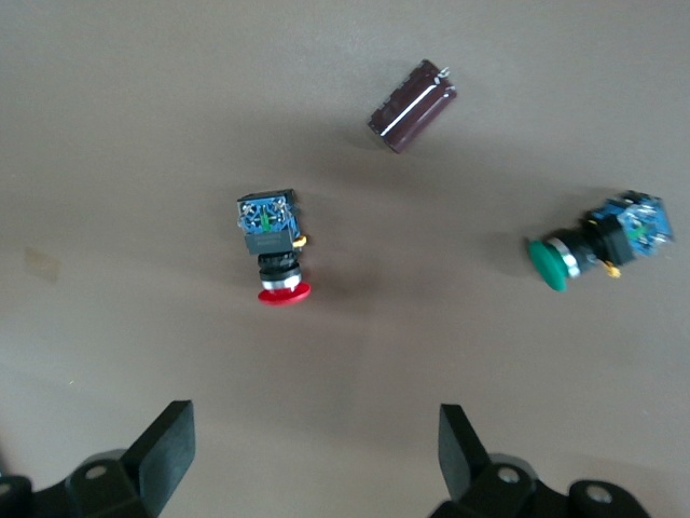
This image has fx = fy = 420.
Query: Tell me how far it is between the green-capped button at (598, 247) and the spot at pixel (424, 146). Use cm.
Result: ~13.2 centimetres
Query: Compute the depth of the spot at pixel (497, 330) in camera coordinates. Use cm.
Result: ~32.4 centimetres
Query: How much distance separates the camera from the green-capped button at (598, 247), in cm?
Result: ~27.1 centimetres
Query: What is the distance between the camera and the spot at pixel (613, 52), in cm?
Result: ~25.0 centimetres
Query: What's the camera's distance to the spot at pixel (360, 273), in cm?
Result: ~31.8 centimetres
Query: How much extra distance from the camera does the spot at pixel (535, 337) have compared with the spot at pixel (514, 491), in cm?
Result: ~22.5 centimetres
Query: What's the camera's distance to the spot at pixel (337, 198), in cm?
Result: ~29.8 centimetres
Query: How far does the spot at pixel (424, 146) lie from the point of view of this shot, in cm?
Result: ~28.0 centimetres
